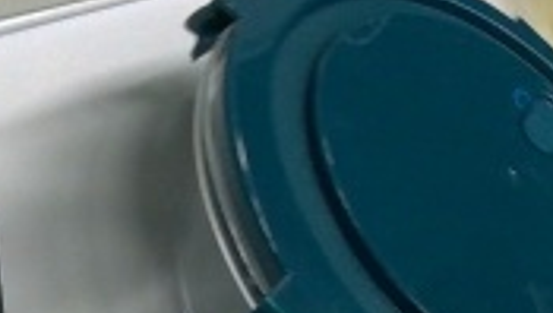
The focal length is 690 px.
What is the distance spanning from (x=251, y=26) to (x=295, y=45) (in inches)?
0.43

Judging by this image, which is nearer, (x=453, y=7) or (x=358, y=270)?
(x=358, y=270)

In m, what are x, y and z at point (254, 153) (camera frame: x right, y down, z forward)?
(-0.004, 0.000, 0.133)

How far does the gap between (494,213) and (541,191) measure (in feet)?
0.07

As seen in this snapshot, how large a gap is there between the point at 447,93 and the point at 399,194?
0.04 m

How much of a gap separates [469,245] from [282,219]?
45mm

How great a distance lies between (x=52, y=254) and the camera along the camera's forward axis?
17.3 centimetres

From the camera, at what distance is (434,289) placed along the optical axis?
13.2 centimetres

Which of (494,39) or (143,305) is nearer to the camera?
(143,305)

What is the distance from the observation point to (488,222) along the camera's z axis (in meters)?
0.15

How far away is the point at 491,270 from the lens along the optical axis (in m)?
0.14

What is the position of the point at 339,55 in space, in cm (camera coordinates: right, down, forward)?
(1.5, -2.3, 16.4)

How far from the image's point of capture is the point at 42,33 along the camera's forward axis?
21.8 centimetres

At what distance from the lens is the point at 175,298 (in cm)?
18.2

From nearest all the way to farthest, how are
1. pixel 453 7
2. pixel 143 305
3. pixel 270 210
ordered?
pixel 270 210
pixel 143 305
pixel 453 7

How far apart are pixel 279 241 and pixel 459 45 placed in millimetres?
99

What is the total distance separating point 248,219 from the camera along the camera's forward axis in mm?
126

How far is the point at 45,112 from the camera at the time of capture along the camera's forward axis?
200mm

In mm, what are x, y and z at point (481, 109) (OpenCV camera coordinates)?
(53, -12, 180)

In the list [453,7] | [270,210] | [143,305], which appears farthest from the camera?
[453,7]

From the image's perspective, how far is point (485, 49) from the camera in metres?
0.20

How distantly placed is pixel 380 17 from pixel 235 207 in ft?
0.27

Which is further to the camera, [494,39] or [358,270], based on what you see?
[494,39]
